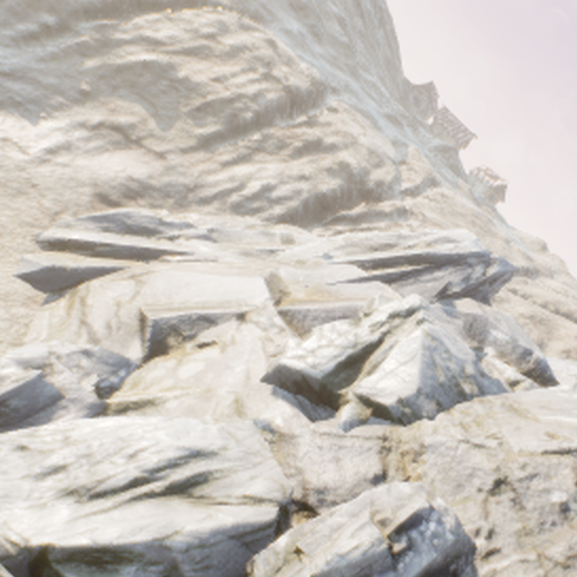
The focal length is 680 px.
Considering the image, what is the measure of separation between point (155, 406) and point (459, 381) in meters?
8.20

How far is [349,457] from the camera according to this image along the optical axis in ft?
51.9

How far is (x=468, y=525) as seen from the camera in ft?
45.3

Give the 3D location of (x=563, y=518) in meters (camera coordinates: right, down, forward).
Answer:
(5.93, 4.97, 13.69)

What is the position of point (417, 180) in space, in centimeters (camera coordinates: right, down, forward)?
(1005, -820, 5065)

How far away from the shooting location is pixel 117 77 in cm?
3599

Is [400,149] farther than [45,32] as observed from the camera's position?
Yes

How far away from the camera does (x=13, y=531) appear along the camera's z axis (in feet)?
42.4

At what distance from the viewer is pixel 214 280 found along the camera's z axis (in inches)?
953

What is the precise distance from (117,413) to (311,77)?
37681 millimetres

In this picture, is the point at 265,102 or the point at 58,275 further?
the point at 265,102

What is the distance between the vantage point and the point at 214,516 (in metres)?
13.9

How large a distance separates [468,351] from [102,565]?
11.6m

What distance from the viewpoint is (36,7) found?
115 ft

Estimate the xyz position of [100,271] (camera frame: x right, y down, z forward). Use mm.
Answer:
(-6324, -577, 25434)

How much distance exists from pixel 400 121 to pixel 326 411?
55917 millimetres

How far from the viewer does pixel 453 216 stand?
48.4 meters

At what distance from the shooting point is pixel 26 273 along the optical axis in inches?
950

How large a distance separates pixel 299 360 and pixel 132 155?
58.3 feet

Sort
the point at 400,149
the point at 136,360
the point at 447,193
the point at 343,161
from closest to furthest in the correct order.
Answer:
1. the point at 136,360
2. the point at 343,161
3. the point at 447,193
4. the point at 400,149

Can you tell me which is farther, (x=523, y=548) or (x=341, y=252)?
(x=341, y=252)

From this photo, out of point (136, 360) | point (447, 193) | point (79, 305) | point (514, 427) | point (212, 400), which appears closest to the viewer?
point (514, 427)

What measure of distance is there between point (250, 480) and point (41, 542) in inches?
169
